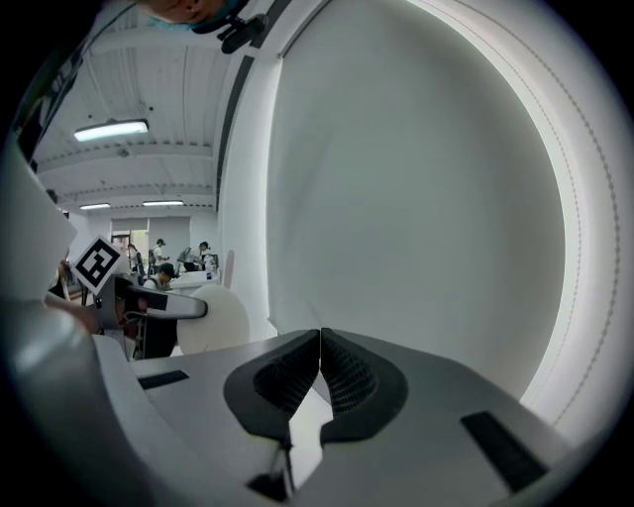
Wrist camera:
Please determine how far apart pixel [408, 366] and pixel [229, 344] are.
A) 4.2 cm B) 23.0 cm C) 13.1 cm D) 7.5 cm
B
Please identify which of pixel [229, 344] and pixel [408, 366] is nearest the camera.
A) pixel [408, 366] B) pixel [229, 344]
A
Which object lies further away from the lens, pixel [340, 344] or pixel [227, 196]?
A) pixel [227, 196] B) pixel [340, 344]
A
So how far away from us is pixel [229, 195] in this picture?
A) 29.7 cm B) 109.5 cm C) 57.1 cm D) 210.2 cm
C
